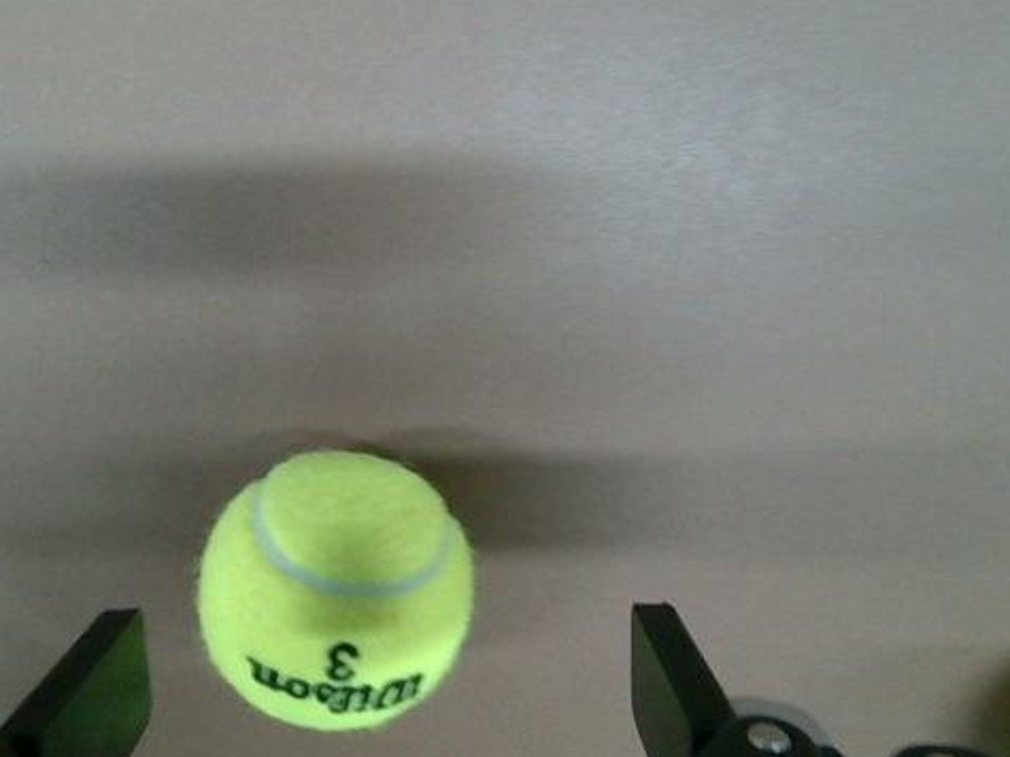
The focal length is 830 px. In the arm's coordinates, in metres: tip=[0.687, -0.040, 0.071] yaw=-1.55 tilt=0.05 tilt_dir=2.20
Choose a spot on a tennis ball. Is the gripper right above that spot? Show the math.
Tennis ball: at (339, 560)
Spot straight below the gripper: (401, 572)
Error right in the picture ~ -0.014 m
Error up in the picture ~ 0.003 m
Picture right, in the arm's axes = (cos(yaw), sin(yaw)) = (cos(-1.55), sin(-1.55)) = (0.021, -1.000)
Picture up, in the arm's axes = (-sin(yaw), cos(yaw)) = (1.000, 0.021)
Move = error right * picture right + error up * picture up = -0.014 * (0.021, -1.000) + 0.003 * (1.000, 0.021) = (0.003, 0.014) m
New position = tip + move = (0.687, -0.040) + (0.003, 0.014) = (0.690, -0.026) m
Length of the move = sqrt(0.003**2 + 0.014**2) = 0.014 m
Lined up (within 0.02 m)? 0.014 < 0.02, so yes
